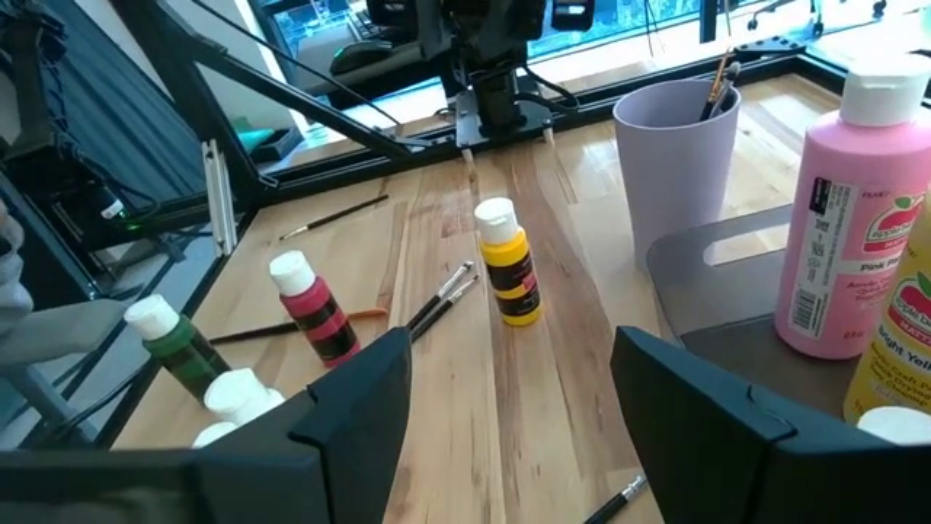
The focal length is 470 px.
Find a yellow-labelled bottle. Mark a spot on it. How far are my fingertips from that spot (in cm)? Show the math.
Where the fingertips would meet: at (520, 341), depth ~ 10.9 cm
Yellow-labelled bottle: at (502, 237), depth ~ 31.3 cm
Ahead = object depth - fingertip depth = 31.3 - 10.9 = 20.4 cm
Right of the fingertips ~ 0.8 cm
Down from the fingertips ~ -3.4 cm
Straight-line distance = sqrt(ahead**2 + right**2 + down**2) = sqrt(20.4**2 + 0.8**2 + (-3.4)**2) = 20.7 cm
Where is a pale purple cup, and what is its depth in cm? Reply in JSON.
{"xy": [674, 147], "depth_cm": 28.0}
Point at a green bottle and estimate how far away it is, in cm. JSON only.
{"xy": [176, 342], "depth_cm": 33.7}
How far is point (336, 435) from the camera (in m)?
0.06
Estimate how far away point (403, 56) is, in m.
0.85
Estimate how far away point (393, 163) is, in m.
0.62
